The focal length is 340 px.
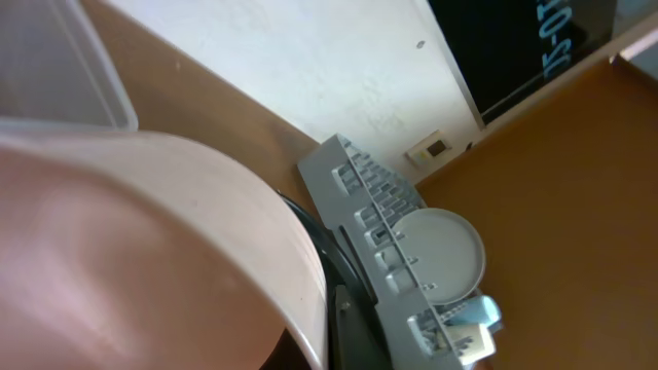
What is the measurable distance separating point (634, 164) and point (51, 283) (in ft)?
3.937

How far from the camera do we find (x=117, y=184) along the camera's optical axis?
67 mm

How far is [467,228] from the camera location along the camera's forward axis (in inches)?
26.15

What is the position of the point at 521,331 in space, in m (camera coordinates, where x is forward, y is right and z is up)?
(0.899, 0.521, -0.395)

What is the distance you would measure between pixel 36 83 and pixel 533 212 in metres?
1.108

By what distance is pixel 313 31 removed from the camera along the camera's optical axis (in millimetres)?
625

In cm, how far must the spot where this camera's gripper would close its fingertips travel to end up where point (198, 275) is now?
5.0

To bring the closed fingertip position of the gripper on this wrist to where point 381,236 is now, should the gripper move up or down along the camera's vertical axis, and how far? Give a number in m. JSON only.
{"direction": "down", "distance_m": 0.052}

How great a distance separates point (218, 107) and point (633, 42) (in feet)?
4.011

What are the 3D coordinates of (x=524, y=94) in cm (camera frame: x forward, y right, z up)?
(107.3, 63.1, 29.8)

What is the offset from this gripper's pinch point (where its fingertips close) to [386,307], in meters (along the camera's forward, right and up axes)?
(0.431, 0.089, -0.158)

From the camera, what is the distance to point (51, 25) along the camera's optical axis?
0.248 metres

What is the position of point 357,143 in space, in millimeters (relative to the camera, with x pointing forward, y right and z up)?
(942, 76, 120)

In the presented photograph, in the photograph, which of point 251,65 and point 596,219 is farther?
point 596,219

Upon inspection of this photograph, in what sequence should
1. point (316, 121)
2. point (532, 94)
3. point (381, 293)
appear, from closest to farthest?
1. point (381, 293)
2. point (316, 121)
3. point (532, 94)

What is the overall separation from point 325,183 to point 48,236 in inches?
21.34

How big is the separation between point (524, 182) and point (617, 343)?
1.507 feet

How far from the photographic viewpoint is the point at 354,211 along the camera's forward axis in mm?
597

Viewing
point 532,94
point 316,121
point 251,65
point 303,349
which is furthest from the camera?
point 532,94

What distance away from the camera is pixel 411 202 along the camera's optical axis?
39.67 inches

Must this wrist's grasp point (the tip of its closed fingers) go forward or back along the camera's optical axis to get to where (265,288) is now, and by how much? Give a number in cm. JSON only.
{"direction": "back", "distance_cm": 2.7}

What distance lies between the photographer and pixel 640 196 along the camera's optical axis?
2.809 feet

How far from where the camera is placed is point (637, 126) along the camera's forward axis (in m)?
0.914

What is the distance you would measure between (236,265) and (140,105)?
41.5 cm

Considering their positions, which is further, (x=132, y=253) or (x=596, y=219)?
(x=596, y=219)

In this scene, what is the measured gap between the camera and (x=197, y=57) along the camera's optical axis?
58.7cm
